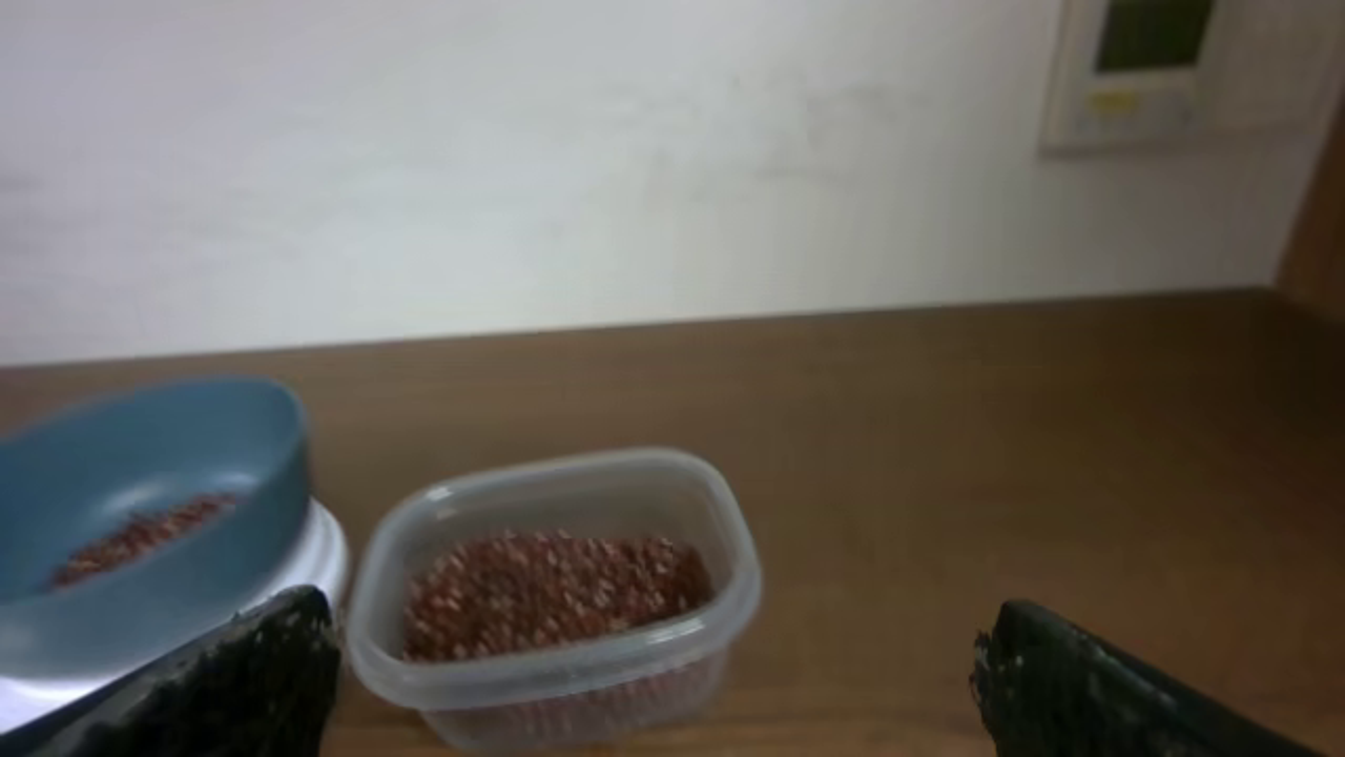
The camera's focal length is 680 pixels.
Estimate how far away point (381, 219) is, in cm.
59.6
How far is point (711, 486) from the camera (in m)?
0.311
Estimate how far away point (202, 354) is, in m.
0.650
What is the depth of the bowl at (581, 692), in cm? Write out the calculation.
True size ≈ 15.8 cm
Edge pixels: (347, 633), (759, 574)
Size in the image = √((759 − 347)² + (633 − 574)²) = 416 px
Depth = focal length × true size ÷ size in the image = 680 × 15.8 ÷ 416 = 25.8 cm
